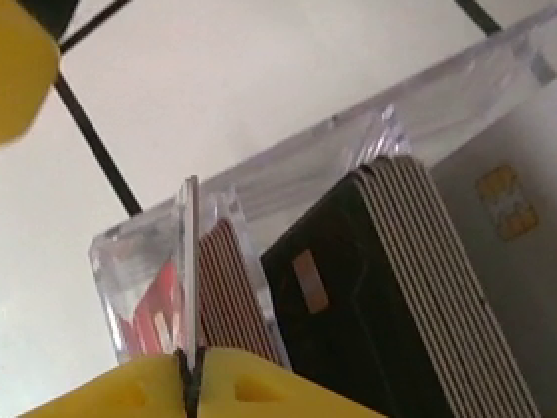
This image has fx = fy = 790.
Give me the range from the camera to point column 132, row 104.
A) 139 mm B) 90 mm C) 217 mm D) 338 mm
C
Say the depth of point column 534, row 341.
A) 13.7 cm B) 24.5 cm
A
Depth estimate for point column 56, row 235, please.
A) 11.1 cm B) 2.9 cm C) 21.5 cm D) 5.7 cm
C
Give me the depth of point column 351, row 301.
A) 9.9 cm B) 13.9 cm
B
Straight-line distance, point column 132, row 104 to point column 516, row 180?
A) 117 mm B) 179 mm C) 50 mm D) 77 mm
A
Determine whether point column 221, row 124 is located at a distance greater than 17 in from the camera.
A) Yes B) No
B
